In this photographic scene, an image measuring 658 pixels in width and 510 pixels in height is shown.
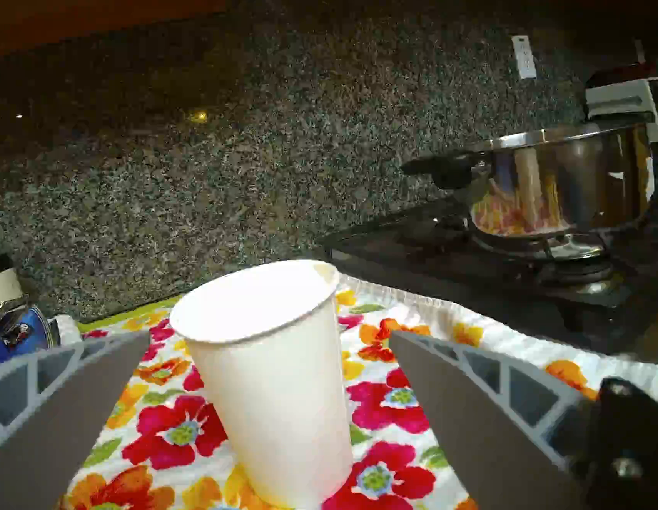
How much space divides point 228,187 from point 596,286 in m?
0.532

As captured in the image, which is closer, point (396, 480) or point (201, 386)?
point (396, 480)

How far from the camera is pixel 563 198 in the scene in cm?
31.3

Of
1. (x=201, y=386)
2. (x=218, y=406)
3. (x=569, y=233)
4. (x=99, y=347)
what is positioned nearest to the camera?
(x=99, y=347)

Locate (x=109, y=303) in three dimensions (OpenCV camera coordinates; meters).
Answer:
(-0.358, 0.085, 0.569)

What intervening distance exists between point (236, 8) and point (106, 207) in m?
0.417

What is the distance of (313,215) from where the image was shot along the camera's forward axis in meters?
0.718

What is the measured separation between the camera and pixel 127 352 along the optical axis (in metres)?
0.095

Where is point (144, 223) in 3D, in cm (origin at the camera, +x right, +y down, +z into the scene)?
(-30.2, -5.0, 57.8)

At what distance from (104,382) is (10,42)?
64.2cm

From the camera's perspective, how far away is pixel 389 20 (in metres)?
0.739

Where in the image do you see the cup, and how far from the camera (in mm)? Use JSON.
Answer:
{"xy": [268, 378], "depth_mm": 149}

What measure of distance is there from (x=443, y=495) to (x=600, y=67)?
1434mm

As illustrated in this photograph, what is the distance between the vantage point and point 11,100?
45.8 centimetres

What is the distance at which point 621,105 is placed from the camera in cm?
96.1

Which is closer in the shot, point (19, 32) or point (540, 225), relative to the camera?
point (540, 225)

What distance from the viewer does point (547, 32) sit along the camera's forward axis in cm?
97.0

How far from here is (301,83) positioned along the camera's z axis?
67.2 centimetres
